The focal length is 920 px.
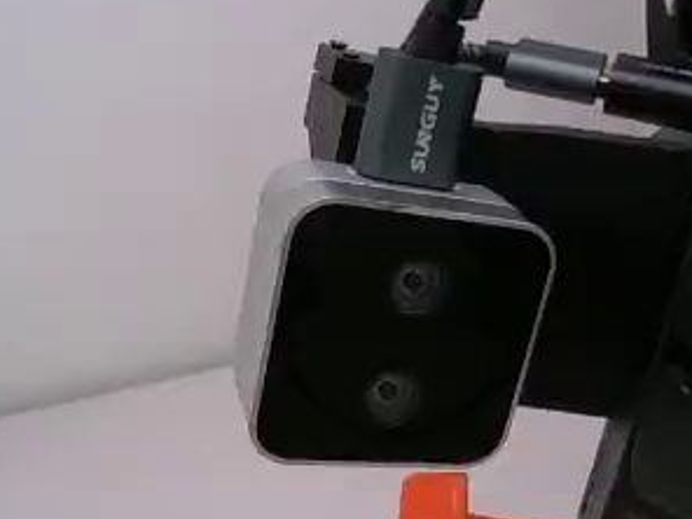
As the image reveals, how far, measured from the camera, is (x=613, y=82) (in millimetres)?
170

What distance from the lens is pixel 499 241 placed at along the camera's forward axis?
131mm

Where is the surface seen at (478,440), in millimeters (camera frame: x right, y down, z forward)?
(21, 28, 140)

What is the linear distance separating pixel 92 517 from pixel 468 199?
2.343ft

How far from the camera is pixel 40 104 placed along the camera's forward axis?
0.833 metres

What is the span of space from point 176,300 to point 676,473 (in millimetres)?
834

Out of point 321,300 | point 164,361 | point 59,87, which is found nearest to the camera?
point 321,300

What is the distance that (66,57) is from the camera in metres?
0.821

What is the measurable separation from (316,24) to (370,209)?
74.4 centimetres

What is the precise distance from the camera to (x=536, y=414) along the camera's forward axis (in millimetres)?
784

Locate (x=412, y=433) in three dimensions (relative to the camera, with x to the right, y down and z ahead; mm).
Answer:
(10, 26, 138)

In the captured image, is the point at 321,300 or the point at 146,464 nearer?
the point at 321,300

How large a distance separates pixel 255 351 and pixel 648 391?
58 mm

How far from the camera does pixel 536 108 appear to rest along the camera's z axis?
0.899 meters

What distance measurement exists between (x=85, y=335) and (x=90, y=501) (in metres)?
0.190

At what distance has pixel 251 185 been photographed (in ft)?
2.928

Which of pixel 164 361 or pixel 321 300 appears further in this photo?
pixel 164 361

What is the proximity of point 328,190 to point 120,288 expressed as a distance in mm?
820

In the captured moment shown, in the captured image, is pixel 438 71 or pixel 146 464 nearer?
pixel 438 71

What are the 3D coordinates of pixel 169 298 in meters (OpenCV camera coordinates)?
(-0.171, 0.038, 0.929)

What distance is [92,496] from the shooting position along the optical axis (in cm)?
80.1

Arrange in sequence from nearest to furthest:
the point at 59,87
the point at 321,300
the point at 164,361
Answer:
the point at 321,300
the point at 59,87
the point at 164,361

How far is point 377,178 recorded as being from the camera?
13.6 centimetres
